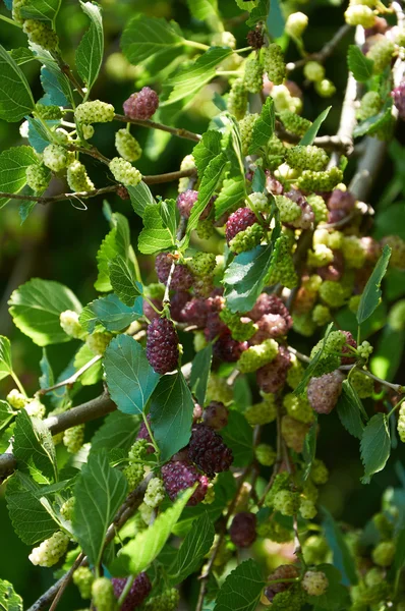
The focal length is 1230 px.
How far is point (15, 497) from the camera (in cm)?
56.9
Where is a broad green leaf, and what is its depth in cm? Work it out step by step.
Location: (97, 503)
Endpoints: (90, 562), (105, 450)
Size in pixels = √((105 - 90)² + (562 - 450)²) = 113 px
Actual size ≈ 4.6 cm
Distance = focal length × actual size / size in pixels = 1230 × 4.6 / 113 = 50.1 cm
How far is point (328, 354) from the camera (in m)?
0.56
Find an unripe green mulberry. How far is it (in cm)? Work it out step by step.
Location: (306, 158)
Endpoints: (286, 156), (328, 160)
Size in pixels = √((328 - 286)² + (160 - 156)²) = 42 px
Actual size ≈ 2.0 cm
Distance = focal length × actual size / size in pixels = 1230 × 2.0 / 42 = 58.6 cm
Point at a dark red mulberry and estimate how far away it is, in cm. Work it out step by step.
Location: (162, 345)
Endpoints: (160, 319), (165, 373)
Size in pixels = √((165 - 160)² + (373 - 319)²) = 54 px
Actual size ≈ 2.5 cm
Distance = focal length × actual size / size in pixels = 1230 × 2.5 / 54 = 56.9 cm
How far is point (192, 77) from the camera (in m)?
0.69
